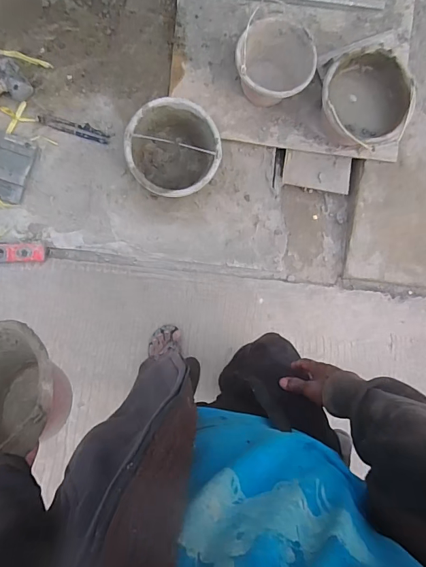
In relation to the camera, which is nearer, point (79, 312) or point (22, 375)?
point (22, 375)

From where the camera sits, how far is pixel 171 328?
1251mm

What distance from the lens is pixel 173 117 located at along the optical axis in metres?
1.140

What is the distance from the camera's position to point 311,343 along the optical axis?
1.344 meters

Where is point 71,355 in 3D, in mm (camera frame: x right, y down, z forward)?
(-438, 225, 1210)

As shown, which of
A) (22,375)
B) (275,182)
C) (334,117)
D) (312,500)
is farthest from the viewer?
(275,182)

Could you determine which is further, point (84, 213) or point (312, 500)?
point (84, 213)

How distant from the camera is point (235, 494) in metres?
0.311

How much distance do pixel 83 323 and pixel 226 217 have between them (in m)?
0.578

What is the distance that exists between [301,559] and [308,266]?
1183mm

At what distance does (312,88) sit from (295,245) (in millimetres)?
525

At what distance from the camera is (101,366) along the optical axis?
1.220 meters

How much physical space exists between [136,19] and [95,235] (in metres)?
0.732

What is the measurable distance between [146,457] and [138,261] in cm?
103.9

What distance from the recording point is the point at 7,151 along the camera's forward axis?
1.189m

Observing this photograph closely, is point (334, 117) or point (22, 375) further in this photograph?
point (334, 117)

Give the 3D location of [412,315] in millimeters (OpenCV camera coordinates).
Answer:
(718, 117, 1407)

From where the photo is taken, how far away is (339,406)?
524 millimetres

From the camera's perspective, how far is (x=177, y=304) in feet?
4.199

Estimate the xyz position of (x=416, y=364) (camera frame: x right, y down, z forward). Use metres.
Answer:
(0.732, 0.290, 1.400)

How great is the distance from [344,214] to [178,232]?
1.939 ft

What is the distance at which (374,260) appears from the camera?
4.518ft

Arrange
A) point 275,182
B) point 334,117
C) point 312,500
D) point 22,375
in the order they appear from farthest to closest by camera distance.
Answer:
1. point 275,182
2. point 334,117
3. point 22,375
4. point 312,500
